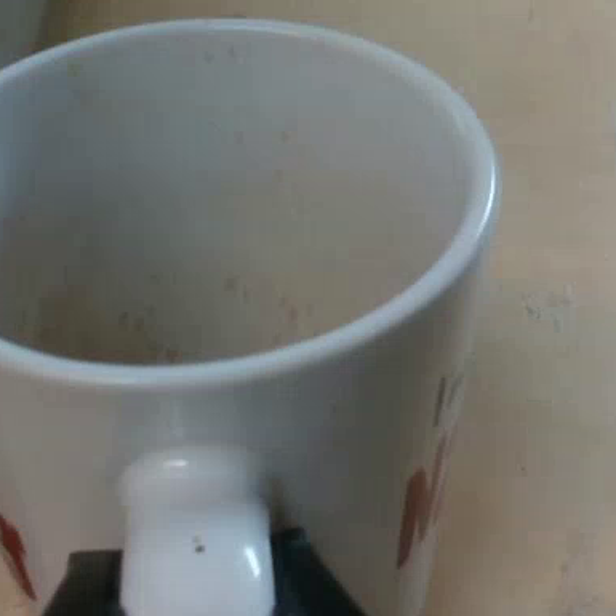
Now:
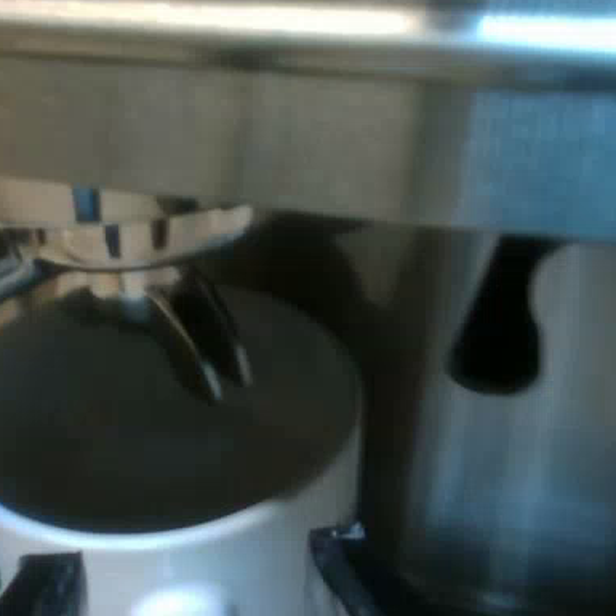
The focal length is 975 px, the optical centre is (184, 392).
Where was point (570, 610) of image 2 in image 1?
out of view
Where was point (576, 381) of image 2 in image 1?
out of view
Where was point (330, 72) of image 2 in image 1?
out of view
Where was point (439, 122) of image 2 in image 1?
out of view
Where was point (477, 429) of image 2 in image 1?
out of view
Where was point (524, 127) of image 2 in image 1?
out of view
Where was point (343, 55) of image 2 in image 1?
out of view
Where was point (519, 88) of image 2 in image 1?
out of view
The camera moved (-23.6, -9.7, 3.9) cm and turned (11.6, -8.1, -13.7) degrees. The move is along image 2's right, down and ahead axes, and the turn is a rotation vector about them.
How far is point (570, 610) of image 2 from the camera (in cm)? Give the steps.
Same point in image 1: out of view, so can't triangulate
Depth ~ 24.7 cm
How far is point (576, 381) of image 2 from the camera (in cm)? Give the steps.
Same point in image 1: out of view, so can't triangulate
Depth ~ 20.5 cm
